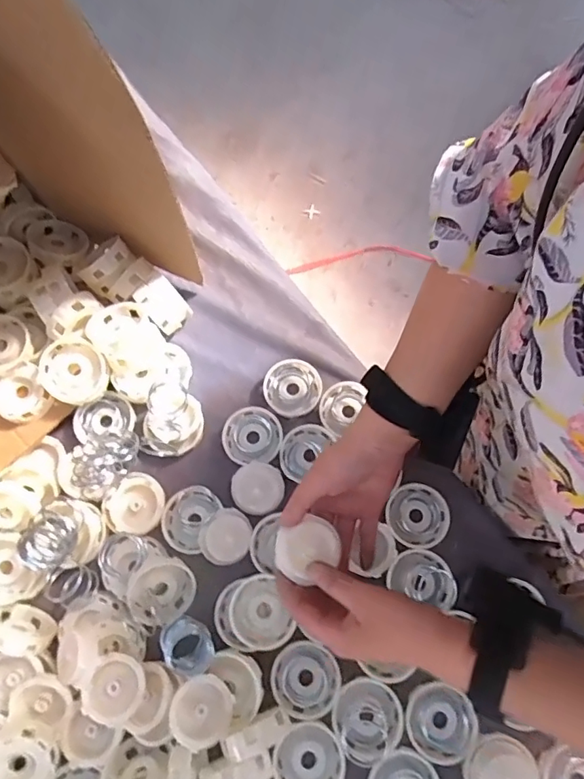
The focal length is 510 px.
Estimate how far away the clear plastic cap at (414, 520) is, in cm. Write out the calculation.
Edge pixels: (418, 483), (418, 548)
Real size ≈ 6.4 cm
Size in the image = 548 - 483 = 65 px
Distance = focal length × real size / size in the image = 510 × 6.4 / 65 = 50.2 cm
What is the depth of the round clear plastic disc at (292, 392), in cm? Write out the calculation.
Edge pixels: (262, 389), (322, 389)
Real size ≈ 6.5 cm
Size in the image = 322 - 262 = 60 px
Distance = focal length × real size / size in the image = 510 × 6.5 / 60 = 55.2 cm
